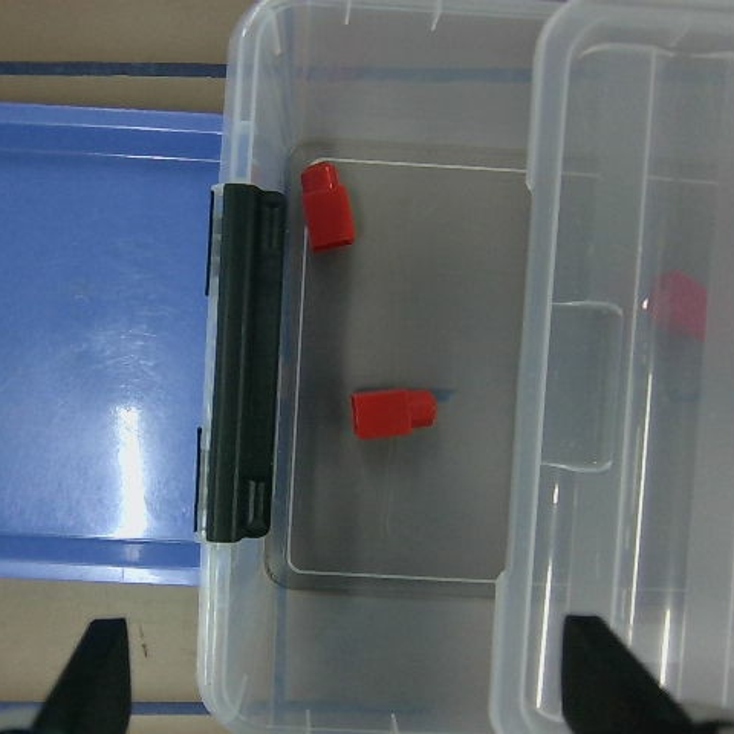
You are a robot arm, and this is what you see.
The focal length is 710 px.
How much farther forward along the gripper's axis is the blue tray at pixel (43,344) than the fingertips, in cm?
36.8 cm
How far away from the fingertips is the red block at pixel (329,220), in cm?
36.5 cm
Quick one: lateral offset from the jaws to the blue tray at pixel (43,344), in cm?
19.8 cm left
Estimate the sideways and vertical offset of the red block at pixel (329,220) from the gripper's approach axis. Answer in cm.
1.2 cm right / 12.5 cm up
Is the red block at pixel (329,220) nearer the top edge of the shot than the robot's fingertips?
yes
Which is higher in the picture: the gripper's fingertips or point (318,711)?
the gripper's fingertips
